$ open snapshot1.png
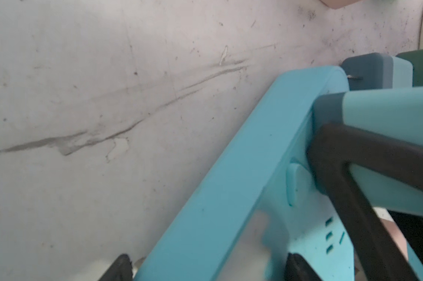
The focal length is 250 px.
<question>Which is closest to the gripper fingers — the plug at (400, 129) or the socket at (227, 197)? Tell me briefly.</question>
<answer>The socket.</answer>
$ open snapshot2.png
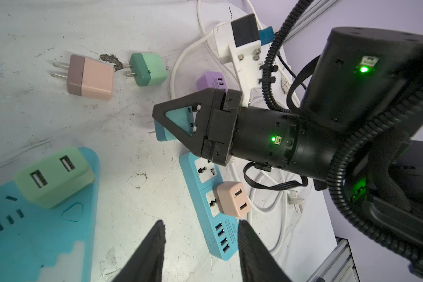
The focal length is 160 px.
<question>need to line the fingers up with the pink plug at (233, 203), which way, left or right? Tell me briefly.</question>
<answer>I'd say right.</answer>
